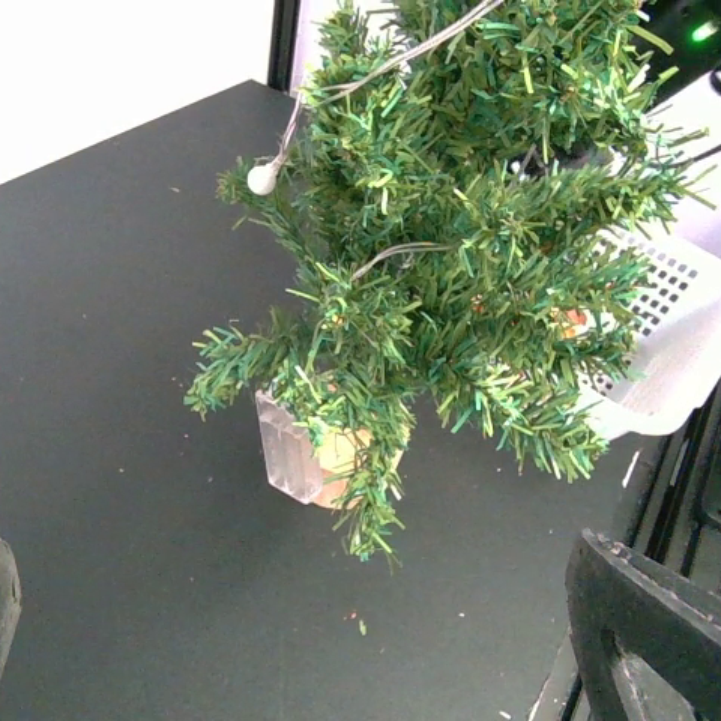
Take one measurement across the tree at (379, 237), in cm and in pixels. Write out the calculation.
Real span ≈ 23.2 cm
Endpoints: (221, 181), (631, 327)
Apparent span = sqrt((631 - 221)^2 + (327 - 181)^2) = 435 px
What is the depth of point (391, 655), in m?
0.38
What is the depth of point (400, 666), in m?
0.38
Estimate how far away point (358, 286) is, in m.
0.25
